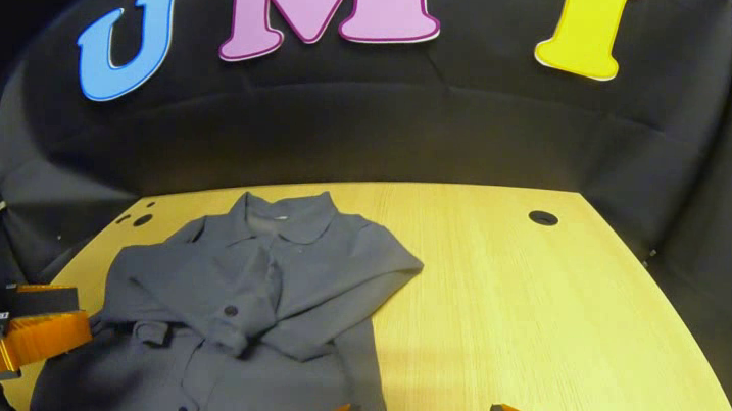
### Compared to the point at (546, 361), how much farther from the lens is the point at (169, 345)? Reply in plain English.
The point at (169, 345) is 49 millimetres farther back.

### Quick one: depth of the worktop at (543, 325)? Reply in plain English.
I'd say 294 millimetres.

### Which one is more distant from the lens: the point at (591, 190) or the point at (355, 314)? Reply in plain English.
That's the point at (591, 190).

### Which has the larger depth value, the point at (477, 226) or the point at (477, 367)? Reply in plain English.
Farther: the point at (477, 226)

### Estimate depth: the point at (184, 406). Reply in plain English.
It's roughly 220 millimetres from the lens.

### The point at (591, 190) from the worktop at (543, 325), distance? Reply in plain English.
Somewhere around 474 millimetres.

